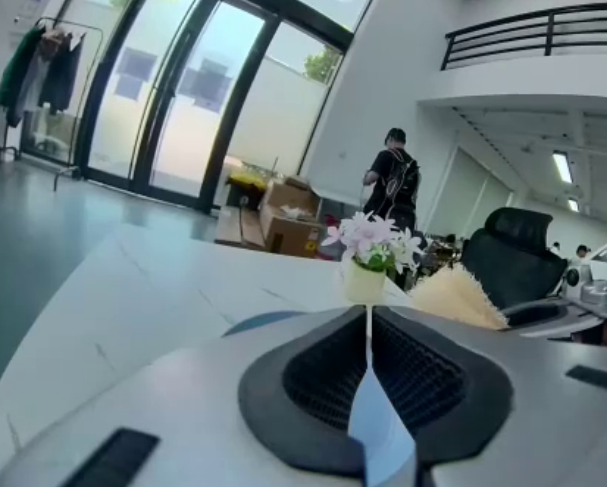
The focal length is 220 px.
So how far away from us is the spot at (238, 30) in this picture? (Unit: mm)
Depth: 1878 millimetres.
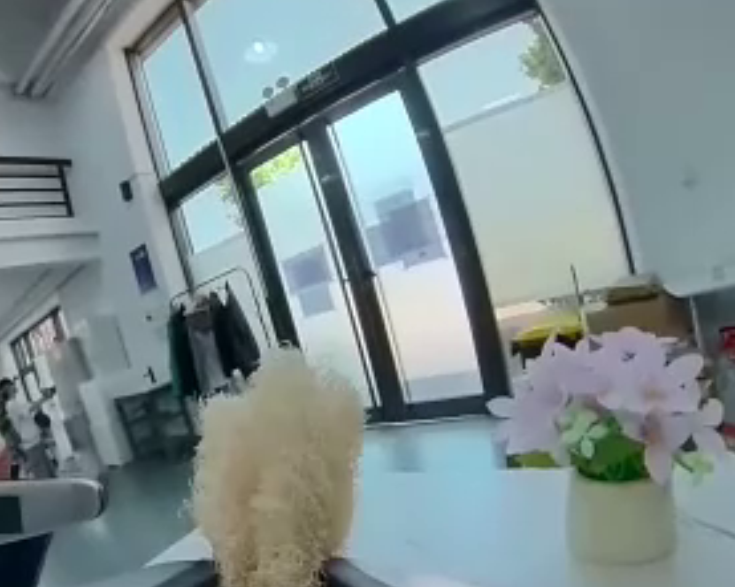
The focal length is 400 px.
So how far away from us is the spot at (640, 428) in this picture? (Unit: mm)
Depth: 266 millimetres.
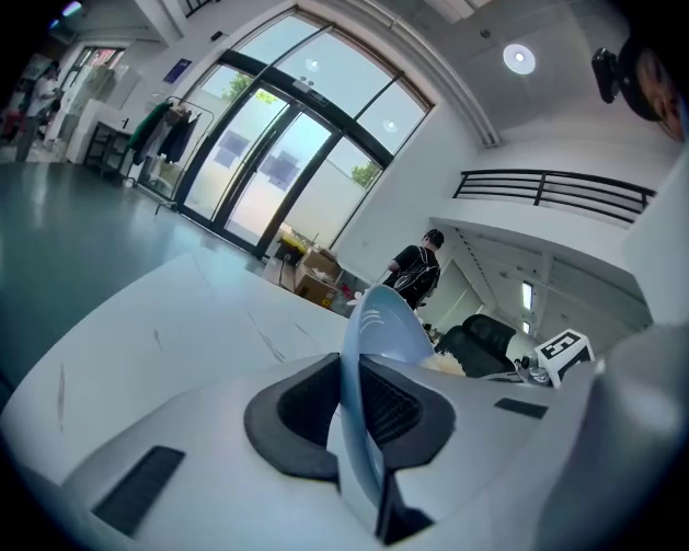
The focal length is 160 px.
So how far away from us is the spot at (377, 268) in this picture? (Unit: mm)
Depth: 2883 millimetres.
